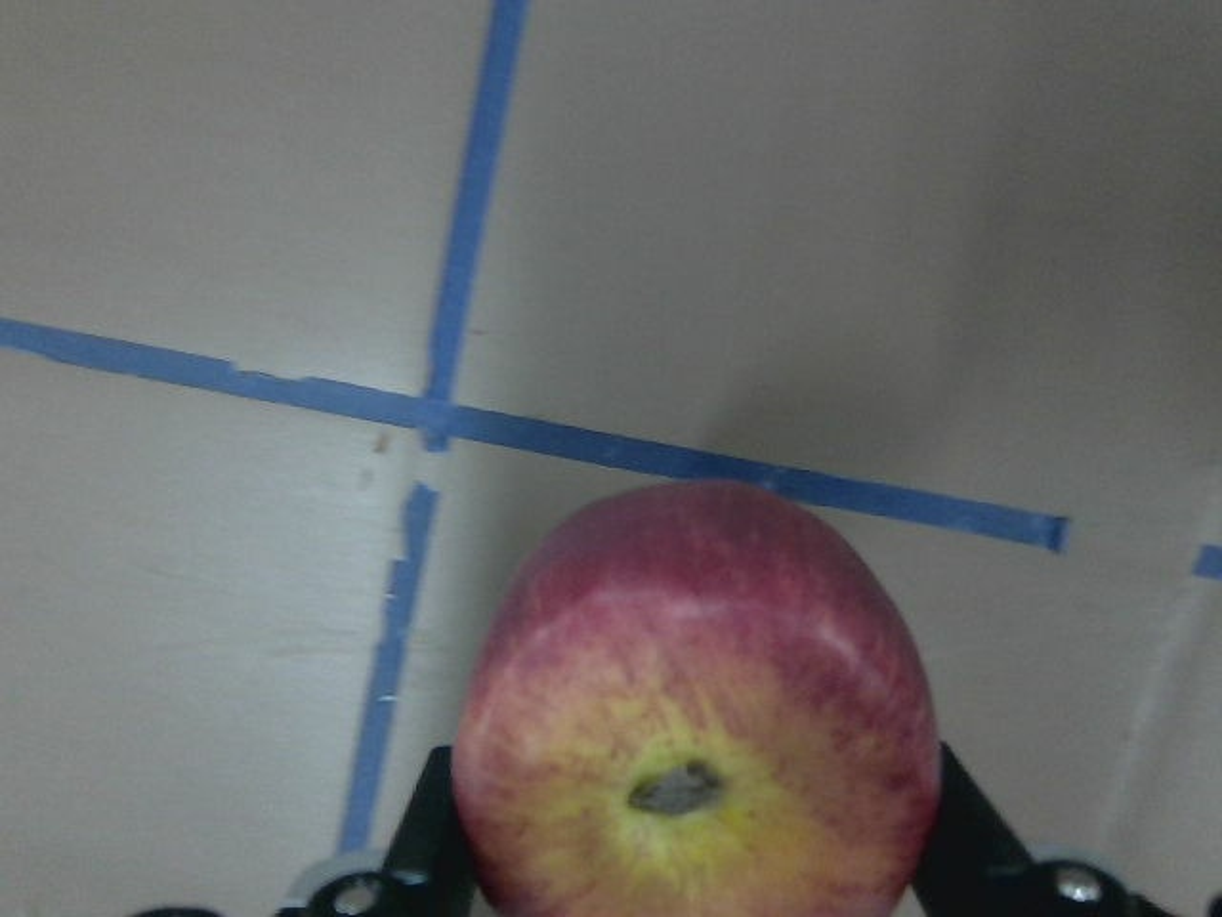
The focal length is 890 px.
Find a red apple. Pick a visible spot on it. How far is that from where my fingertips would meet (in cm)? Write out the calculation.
Where the fingertips would meet: pixel (684, 779), depth: about 16.0 cm
Red apple: pixel (697, 734), depth: about 12.1 cm
Forward = object depth - fingertip depth = 12.1 - 16.0 = -3.9 cm
Right of the fingertips: about -0.1 cm
Down from the fingertips: about -2.0 cm
Distance = sqrt(forward^2 + right^2 + down^2) = sqrt((-3.9)^2 + (-0.1)^2 + (-2.0)^2) = 4.4 cm
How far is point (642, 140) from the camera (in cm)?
25.7
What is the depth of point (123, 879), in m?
0.30
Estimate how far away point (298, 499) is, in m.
0.28
